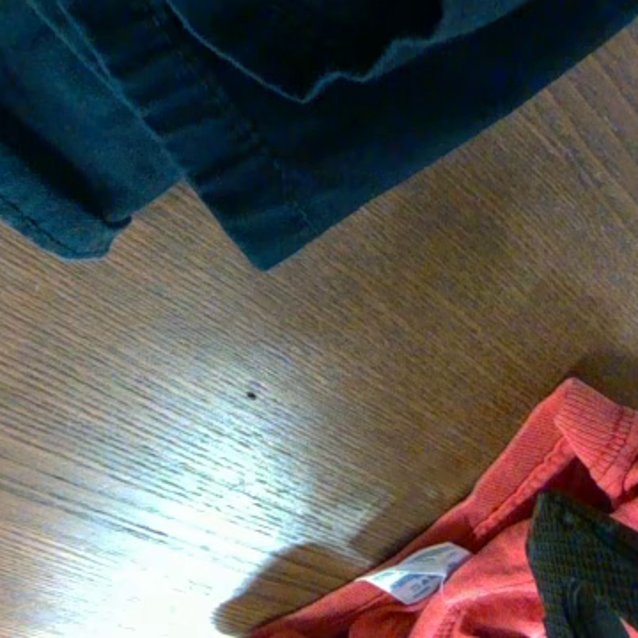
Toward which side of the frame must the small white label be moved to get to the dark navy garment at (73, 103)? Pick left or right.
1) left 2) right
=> 1
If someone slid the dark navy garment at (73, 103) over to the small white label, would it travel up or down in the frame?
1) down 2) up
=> 1
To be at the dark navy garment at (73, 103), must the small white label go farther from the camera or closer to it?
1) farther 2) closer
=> 2
